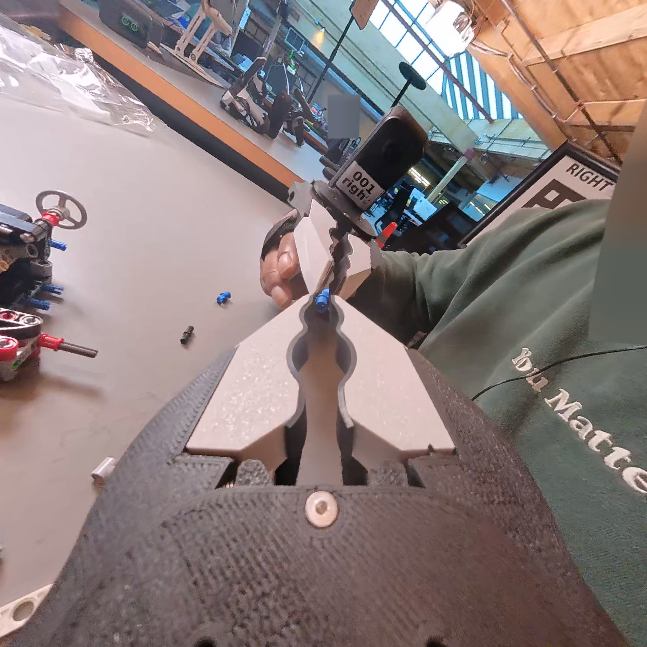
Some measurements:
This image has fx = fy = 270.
Q1. The small blue pin at pixel (321,301) is how far from the camera? Tell me briefly.
A1. The z-distance from the camera to the small blue pin at pixel (321,301) is 14.1 centimeters.

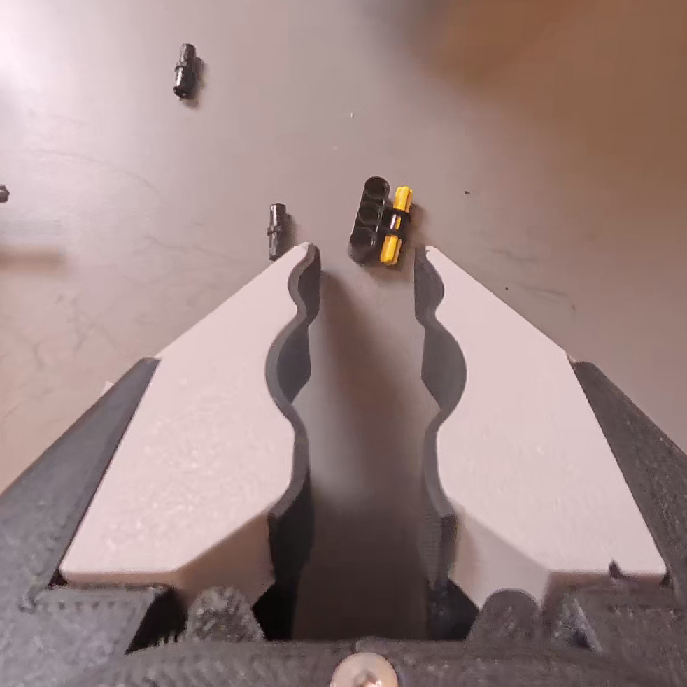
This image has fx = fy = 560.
Q2. The short black beam at pixel (369,217) is how far from the camera? Tell me briefly.
A2. The z-distance from the camera to the short black beam at pixel (369,217) is 15.5 centimeters.

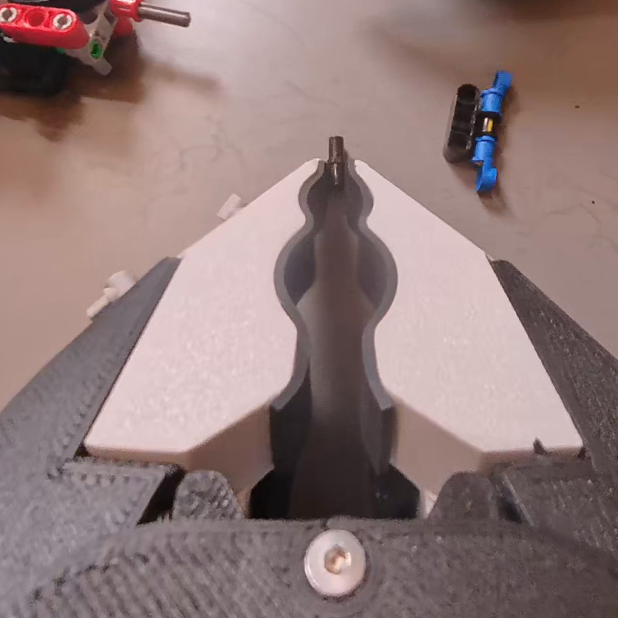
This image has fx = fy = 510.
Q3. Pixel (253,463) is how far from the camera? Tell me briefly.
A3. The z-distance from the camera to pixel (253,463) is 7.6 centimeters.

